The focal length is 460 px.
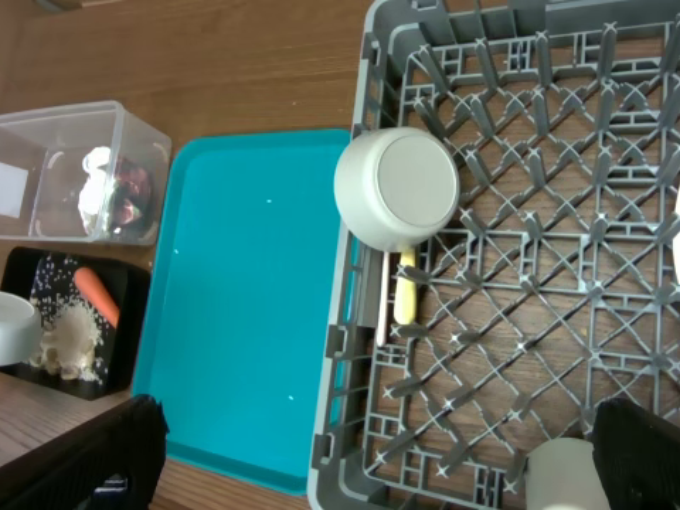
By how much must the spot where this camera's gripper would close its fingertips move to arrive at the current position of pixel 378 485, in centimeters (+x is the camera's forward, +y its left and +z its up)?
(34.3, -3.0, -18.6)

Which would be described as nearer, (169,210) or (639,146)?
(639,146)

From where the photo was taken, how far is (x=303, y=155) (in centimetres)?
57.7

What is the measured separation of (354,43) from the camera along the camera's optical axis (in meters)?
0.58

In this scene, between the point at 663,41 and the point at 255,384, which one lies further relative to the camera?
the point at 255,384

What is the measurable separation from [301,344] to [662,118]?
424mm

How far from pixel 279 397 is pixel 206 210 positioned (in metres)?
0.27

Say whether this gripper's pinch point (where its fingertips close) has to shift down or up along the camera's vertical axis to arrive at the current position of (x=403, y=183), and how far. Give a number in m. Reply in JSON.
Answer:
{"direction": "up", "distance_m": 0.097}

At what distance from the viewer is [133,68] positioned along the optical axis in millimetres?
763

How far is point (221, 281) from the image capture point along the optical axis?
59.9cm

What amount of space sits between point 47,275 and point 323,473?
0.57 m

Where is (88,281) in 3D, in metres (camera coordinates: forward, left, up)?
(0.668, 0.348, -0.036)

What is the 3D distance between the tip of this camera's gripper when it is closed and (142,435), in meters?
0.04

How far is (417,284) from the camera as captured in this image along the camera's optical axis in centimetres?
45.8

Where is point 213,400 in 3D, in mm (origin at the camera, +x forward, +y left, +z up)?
(569, 151, -175)

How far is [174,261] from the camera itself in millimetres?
642

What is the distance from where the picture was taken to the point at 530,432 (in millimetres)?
396

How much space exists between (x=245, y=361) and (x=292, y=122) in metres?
0.30

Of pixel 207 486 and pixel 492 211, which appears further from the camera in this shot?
pixel 207 486

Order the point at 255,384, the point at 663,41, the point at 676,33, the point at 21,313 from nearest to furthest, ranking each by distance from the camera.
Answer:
the point at 676,33
the point at 663,41
the point at 255,384
the point at 21,313

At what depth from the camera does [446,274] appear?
0.46 m

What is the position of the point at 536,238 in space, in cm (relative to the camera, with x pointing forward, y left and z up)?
(42.1, -18.6, 1.5)

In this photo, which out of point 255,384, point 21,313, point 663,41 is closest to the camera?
point 663,41

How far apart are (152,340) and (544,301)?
1.620 ft

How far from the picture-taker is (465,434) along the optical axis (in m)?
0.42

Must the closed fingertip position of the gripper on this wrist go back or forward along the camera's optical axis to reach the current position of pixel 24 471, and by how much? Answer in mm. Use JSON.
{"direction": "back", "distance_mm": 29}

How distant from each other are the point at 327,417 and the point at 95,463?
1.120ft
